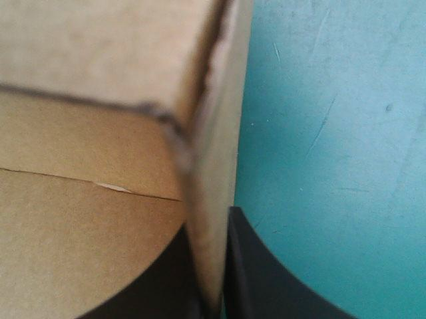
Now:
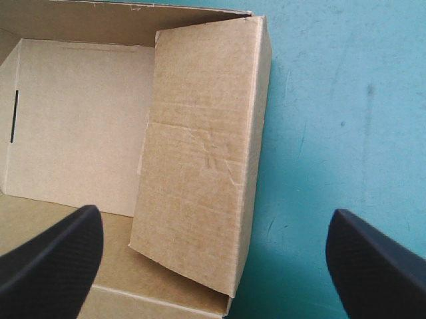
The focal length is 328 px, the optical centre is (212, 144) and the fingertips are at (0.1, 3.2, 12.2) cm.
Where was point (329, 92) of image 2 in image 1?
[382, 55]
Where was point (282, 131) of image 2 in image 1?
[297, 103]
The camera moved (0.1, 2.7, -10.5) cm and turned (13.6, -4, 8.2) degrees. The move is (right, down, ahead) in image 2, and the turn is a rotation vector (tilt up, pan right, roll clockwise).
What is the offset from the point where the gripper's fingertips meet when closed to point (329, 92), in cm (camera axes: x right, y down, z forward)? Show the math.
Same point in image 1: (382, 55)
Lens distortion: small
With the camera's turn undone = (382, 55) rotated by (-13.6, 4, -8.2) degrees = (395, 108)
Parallax in x = 395 − 329 = 66 px
Pixels from centre = 395 − 212 = 183 px
Depth = (focal length × move right − pixels from centre × move ahead) / parallax = (328 × 0.1 − 183 × (-10.5)) / 66 = (32.8 − (-1921.5)) / 66 = 1954.3 / 66 = 29.6 cm
Right of the camera = (x − centre x) × depth / focal length = (329 − 212) × 29.6 / 328 = 10.6 cm
Down from the camera = (y − centre y) × depth / focal length = (92 − 144) × 29.6 / 328 = -4.7 cm
From the fingertips = (right, down, depth) − fingertips = (10.6, -4.7, 29.6) − (0.1, 3.2, 12.2) = (10.5, -7.9, 17.4) cm
Between the fingers? no
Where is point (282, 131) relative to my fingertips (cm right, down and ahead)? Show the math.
Same point in image 1: (297, 103)
Lens distortion: small
With the camera's turn undone = (297, 103) rotated by (-13.6, 4, -8.2) degrees = (320, 167)
Parallax in x = 320 − 282 = 38 px
Pixels from centre = 320 − 212 = 108 px
Depth = (focal length × move right − pixels from centre × move ahead) / parallax = (328 × 0.1 − 108 × (-10.5)) / 38 = (32.8 − (-1134)) / 38 = 1166.8 / 38 = 30.7 cm
Right of the camera = (x − centre x) × depth / focal length = (282 − 212) × 30.7 / 328 = 6.6 cm
Down from the camera = (y − centre y) × depth / focal length = (131 − 144) × 30.7 / 328 = -1.2 cm
From the fingertips = (right, down, depth) − fingertips = (6.6, -1.2, 30.7) − (0.1, 3.2, 12.2) = (6.5, -4.4, 18.5) cm
Between the fingers? no
